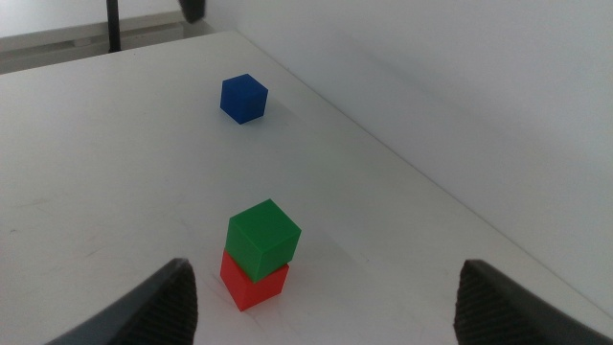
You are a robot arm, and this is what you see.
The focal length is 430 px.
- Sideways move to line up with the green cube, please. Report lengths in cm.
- Left: 5.0cm
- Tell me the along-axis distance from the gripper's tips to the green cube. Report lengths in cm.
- 26.8cm
